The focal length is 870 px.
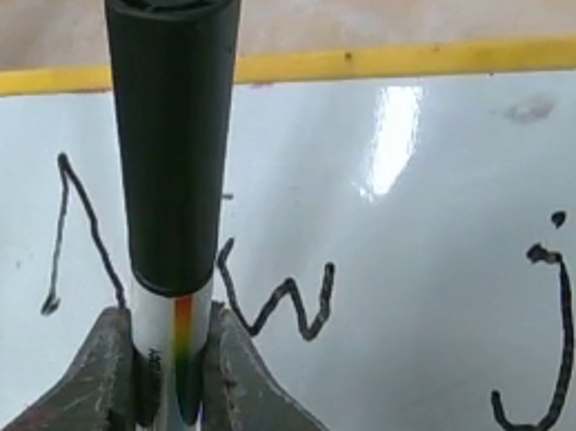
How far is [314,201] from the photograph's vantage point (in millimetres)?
174

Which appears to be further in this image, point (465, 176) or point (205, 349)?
point (465, 176)

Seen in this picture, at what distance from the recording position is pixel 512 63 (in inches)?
6.09

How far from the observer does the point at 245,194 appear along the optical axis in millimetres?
181

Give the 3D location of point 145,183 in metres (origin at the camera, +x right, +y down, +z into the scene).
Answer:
(-0.015, -0.003, 0.092)

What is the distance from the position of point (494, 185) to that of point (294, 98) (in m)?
0.042

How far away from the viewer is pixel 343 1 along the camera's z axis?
38.1 cm

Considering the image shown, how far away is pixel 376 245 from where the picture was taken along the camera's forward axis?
171 mm

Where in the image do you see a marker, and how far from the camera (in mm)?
(174, 114), 84 mm

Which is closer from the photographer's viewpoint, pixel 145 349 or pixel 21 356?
pixel 145 349

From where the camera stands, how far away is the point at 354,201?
171mm

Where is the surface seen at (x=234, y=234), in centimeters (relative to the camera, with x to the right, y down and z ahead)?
(-1.2, 0.4, 18.3)

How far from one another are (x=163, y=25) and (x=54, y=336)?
147mm

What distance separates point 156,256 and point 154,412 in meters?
0.041

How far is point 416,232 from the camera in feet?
0.547

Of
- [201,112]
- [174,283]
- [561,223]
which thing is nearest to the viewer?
[201,112]

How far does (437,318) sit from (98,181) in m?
0.081

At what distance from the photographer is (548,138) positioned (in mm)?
155
